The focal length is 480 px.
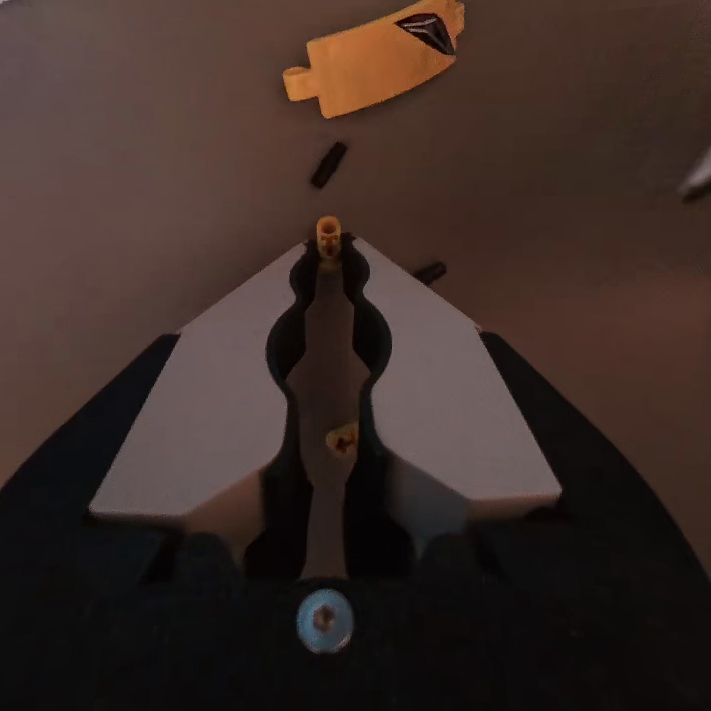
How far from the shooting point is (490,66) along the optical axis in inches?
6.51

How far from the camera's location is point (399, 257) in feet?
0.526

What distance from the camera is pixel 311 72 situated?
13.7 centimetres

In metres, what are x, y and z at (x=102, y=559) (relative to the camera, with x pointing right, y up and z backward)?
(-0.031, -0.024, -0.062)

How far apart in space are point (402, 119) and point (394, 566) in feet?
0.487

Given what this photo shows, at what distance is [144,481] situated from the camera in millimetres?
70

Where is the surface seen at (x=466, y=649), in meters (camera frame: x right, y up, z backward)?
(0.011, -0.028, -0.053)

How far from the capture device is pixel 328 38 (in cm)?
13.1

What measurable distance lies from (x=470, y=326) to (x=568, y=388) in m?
0.099

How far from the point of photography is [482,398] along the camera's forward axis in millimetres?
84

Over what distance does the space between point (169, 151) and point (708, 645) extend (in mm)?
156

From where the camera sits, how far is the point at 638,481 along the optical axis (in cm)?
7.3

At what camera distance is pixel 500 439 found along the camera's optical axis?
0.255 ft

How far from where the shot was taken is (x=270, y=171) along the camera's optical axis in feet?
0.481

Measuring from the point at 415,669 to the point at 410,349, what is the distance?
5.2cm

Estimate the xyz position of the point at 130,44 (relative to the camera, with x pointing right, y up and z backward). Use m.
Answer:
(-0.070, 0.097, -0.132)
